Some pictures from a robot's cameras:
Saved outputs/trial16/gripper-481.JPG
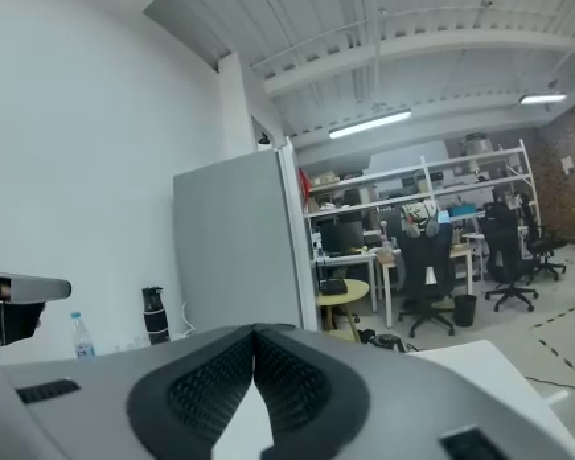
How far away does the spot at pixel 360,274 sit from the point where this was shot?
The spot at pixel 360,274 sits about 3.04 m away.
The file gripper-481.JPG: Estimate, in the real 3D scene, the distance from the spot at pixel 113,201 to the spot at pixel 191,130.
The distance is about 0.74 m.
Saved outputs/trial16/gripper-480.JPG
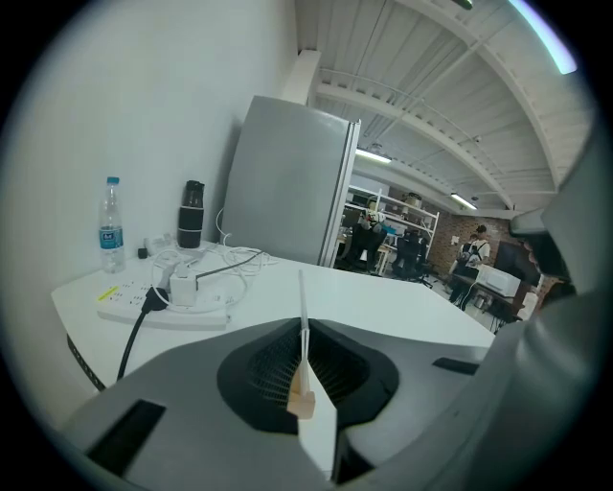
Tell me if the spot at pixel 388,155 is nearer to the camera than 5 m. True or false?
True.
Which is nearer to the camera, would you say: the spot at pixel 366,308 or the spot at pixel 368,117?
Closer: the spot at pixel 366,308
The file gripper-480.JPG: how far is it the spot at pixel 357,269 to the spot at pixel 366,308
2.01 m or so.
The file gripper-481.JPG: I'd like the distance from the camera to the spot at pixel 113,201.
The camera is 0.60 m from the spot at pixel 113,201.
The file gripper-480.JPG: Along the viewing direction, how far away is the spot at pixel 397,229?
The spot at pixel 397,229 sits about 3.63 m away.
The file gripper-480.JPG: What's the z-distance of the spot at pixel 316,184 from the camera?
Maybe 0.63 m.
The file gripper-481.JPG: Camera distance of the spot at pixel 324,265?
Close to 2.75 m.
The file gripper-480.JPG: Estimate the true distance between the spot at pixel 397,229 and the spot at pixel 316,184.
~3.87 m
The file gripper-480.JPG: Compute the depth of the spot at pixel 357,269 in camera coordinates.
Somewhere near 2.25 m.
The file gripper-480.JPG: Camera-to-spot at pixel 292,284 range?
Approximately 0.42 m.
